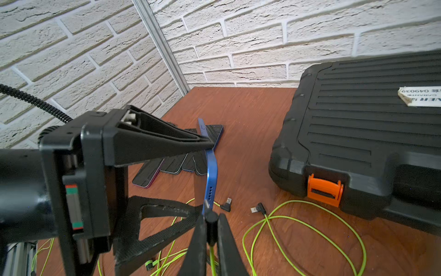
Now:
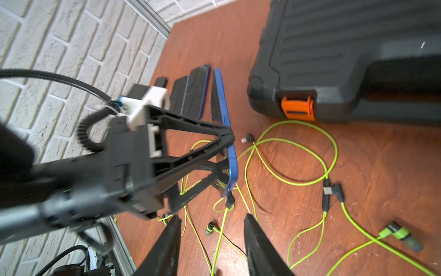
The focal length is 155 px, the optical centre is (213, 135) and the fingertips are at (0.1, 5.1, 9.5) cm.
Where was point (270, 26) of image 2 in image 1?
[295, 111]
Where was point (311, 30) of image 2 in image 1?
[336, 124]
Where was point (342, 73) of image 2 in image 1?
[375, 166]
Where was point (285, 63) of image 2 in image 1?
[313, 143]
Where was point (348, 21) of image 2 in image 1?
[371, 126]
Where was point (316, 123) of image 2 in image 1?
[336, 211]
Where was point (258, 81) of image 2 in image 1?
[285, 151]
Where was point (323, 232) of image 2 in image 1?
out of view
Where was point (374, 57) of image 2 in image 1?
[402, 160]
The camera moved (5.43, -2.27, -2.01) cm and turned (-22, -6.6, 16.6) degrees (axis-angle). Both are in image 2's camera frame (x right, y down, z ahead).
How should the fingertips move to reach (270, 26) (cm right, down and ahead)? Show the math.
In image 1: (295, 111)
Lens distortion: small
Corrected for the turn = (295, 111) rotated by (22, 6.6, -16.6) degrees = (315, 4)
Parallax in x = 315 - 270 = 45 px
Pixels from centre = 315 - 213 = 102 px
Depth = (focal length × move right - pixels from centre × move ahead) / parallax = (155 × 5.43 - 102 × (-2.01)) / 45 = (841.65 - (-205.02)) / 45 = 1046.67 / 45 = 23.3 cm
Right of the camera ≈ 8.7 cm
Down from the camera ≈ -15.3 cm
From the fingertips = (right, down, depth) - fingertips = (8.7, -15.3, 23.3) - (0.1, 5.1, 9.5) = (8.6, -20.4, 13.8) cm
Would the fingertips close on that exact spot? no
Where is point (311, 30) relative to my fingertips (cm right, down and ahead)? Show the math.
In image 1: (336, 124)
Lens distortion: small
Corrected for the turn = (336, 124) rotated by (22, 6.6, -16.6) degrees = (373, 3)
Parallax in x = 373 - 311 = 62 px
Pixels from centre = 373 - 213 = 160 px
Depth = (focal length × move right - pixels from centre × move ahead) / parallax = (155 × 5.43 - 160 × (-2.01)) / 62 = (841.65 - (-321.6)) / 62 = 1163.25 / 62 = 18.8 cm
Right of the camera ≈ 12.1 cm
Down from the camera ≈ -11.9 cm
From the fingertips = (right, down, depth) - fingertips = (12.1, -11.9, 18.8) - (0.1, 5.1, 9.5) = (12.0, -17.0, 9.3) cm
Would the fingertips close on that exact spot? no
